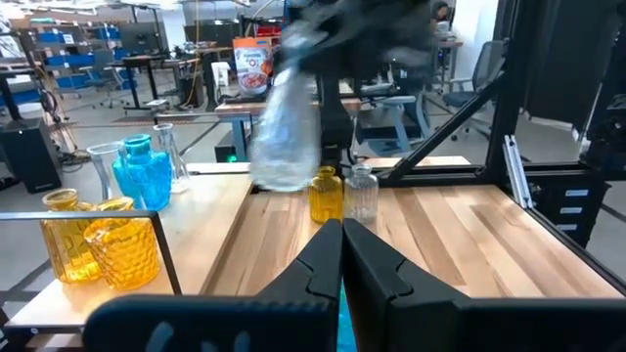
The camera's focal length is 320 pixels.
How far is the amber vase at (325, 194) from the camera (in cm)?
58.0
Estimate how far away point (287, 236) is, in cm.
55.1
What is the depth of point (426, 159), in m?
0.809
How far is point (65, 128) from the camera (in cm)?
368.9
